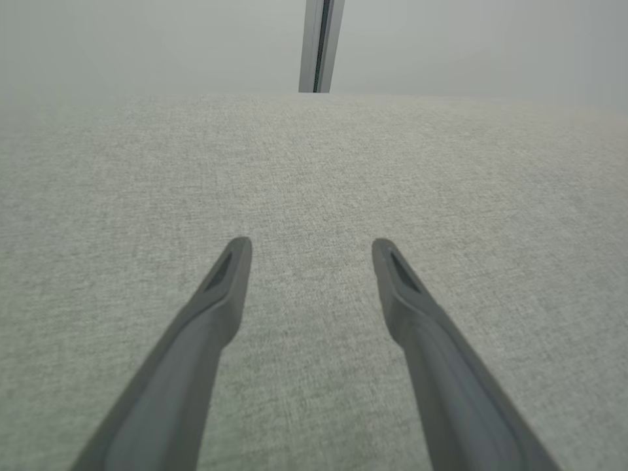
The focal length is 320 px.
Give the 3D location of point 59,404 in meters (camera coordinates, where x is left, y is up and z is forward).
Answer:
(0.081, -0.054, 0.101)

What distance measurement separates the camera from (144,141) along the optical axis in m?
0.211

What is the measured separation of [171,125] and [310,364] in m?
0.198

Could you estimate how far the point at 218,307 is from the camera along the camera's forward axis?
0.262ft

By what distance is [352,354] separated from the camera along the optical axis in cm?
12.2

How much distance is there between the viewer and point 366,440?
0.341 feet

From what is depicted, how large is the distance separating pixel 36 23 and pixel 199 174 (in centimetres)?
51.2

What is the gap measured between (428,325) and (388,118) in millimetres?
241

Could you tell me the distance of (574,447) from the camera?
0.108 metres

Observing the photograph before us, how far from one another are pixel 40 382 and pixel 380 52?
0.670 meters

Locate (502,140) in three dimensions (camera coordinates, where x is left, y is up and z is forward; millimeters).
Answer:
(-163, 83, 268)

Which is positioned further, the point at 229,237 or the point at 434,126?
the point at 434,126

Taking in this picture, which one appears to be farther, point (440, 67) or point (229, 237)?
point (440, 67)

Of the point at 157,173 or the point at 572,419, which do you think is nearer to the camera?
the point at 572,419

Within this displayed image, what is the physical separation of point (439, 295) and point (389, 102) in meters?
0.226

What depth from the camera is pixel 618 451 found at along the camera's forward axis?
0.108 m

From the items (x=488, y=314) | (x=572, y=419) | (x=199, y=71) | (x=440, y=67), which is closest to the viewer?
(x=572, y=419)

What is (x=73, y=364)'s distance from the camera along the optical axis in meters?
0.110

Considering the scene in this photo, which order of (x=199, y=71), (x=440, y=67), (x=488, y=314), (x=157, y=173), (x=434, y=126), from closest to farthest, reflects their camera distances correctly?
1. (x=488, y=314)
2. (x=157, y=173)
3. (x=434, y=126)
4. (x=199, y=71)
5. (x=440, y=67)

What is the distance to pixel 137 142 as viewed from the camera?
8.28 inches

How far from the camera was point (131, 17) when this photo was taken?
1.550 feet

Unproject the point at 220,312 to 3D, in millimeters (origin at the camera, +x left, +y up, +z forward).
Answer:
(23, -19, 80)

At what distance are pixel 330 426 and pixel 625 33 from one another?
3.294ft
